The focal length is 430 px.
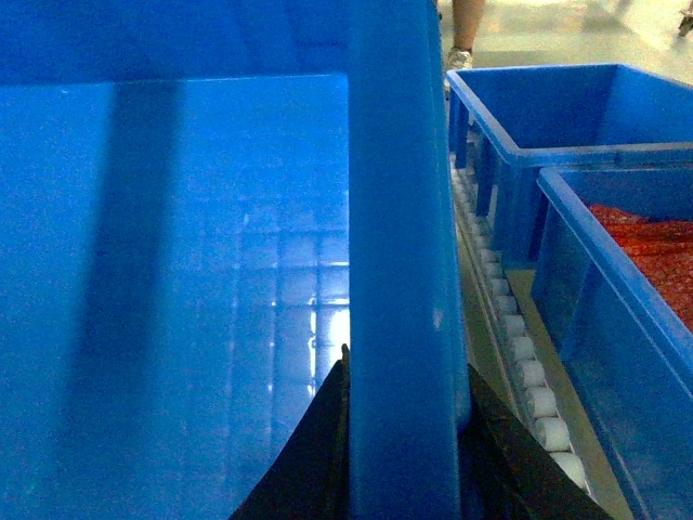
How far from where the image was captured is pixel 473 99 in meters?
0.632

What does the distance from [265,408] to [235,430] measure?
0.017 meters

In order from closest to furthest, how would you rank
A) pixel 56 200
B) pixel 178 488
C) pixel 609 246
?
pixel 178 488 → pixel 56 200 → pixel 609 246

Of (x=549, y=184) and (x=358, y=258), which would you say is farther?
(x=549, y=184)

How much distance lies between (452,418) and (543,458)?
0.018 meters

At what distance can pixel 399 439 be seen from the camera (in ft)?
0.216

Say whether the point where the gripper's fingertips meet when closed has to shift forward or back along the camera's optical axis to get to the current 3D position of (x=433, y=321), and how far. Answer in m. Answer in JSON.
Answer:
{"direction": "back", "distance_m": 0.033}

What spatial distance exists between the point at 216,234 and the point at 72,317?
87 mm

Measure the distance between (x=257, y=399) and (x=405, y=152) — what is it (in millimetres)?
171

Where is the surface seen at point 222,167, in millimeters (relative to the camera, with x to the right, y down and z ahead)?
(-79, -60, 257)

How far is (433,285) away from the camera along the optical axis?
0.069 metres

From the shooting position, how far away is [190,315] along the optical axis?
231 mm

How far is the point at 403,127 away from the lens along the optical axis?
3.04 inches

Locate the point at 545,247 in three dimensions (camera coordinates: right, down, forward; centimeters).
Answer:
(21.3, -2.4, 48.6)

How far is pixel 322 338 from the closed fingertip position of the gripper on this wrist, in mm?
125

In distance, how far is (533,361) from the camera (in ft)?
1.503

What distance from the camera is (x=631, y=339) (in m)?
0.316

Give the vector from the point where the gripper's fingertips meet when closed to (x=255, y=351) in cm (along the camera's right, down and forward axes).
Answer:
(-6.0, 2.0, 12.1)

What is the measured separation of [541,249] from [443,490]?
480 mm

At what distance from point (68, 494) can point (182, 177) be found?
0.172 m

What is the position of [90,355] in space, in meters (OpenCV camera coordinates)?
(-0.137, 0.045, 0.224)

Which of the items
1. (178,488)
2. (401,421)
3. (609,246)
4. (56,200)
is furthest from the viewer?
(609,246)

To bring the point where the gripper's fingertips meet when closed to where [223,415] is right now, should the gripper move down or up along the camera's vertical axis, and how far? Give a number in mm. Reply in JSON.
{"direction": "down", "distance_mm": 49}

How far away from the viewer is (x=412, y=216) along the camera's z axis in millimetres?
73

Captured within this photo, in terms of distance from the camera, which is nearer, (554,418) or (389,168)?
(389,168)

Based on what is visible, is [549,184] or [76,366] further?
[549,184]

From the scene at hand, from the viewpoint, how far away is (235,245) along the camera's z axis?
0.796ft
